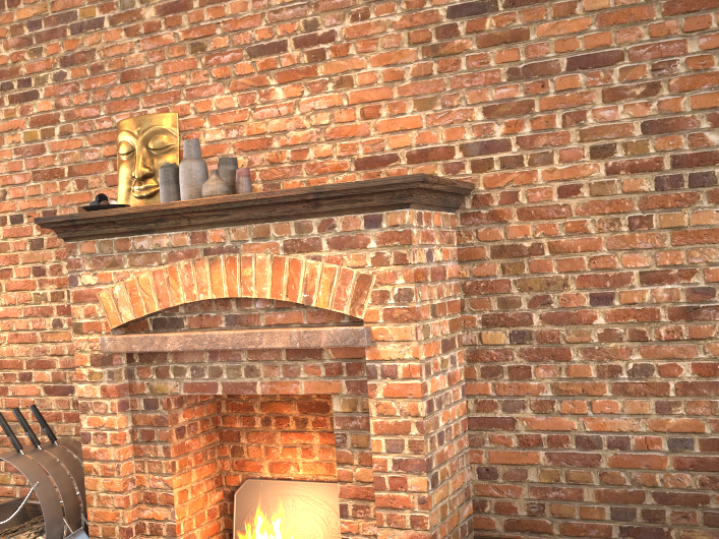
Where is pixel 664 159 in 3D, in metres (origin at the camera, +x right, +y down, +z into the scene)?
(1.24, -0.45, 3.72)

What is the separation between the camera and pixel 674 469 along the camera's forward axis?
12.2 feet

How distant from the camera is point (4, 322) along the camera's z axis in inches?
209

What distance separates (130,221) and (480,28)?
1.79 metres

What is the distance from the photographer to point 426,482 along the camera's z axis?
360 centimetres

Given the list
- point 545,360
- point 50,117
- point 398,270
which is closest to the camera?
point 398,270

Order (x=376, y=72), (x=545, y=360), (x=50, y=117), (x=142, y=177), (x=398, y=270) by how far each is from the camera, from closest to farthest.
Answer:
1. (x=398, y=270)
2. (x=545, y=360)
3. (x=376, y=72)
4. (x=142, y=177)
5. (x=50, y=117)

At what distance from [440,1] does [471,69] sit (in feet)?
1.13

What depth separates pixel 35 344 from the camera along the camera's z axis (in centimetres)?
520

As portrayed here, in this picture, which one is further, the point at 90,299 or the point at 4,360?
the point at 4,360

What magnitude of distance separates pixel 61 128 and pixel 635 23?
3.09 metres

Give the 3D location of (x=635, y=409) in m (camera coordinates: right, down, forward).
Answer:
(1.16, 0.59, 3.78)

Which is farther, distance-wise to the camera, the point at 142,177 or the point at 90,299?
the point at 142,177

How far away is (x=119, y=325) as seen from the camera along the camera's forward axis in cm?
426

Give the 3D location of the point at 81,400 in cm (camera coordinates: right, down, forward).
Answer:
(-136, 64, 436)

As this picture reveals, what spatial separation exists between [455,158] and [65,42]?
2.38 metres

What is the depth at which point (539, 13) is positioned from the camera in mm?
3921

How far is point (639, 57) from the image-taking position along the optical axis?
3752mm

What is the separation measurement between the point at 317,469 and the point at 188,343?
940 millimetres

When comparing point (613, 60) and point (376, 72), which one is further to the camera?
point (376, 72)

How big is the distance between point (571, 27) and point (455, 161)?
737 mm

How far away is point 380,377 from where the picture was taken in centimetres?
368

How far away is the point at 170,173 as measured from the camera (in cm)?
449
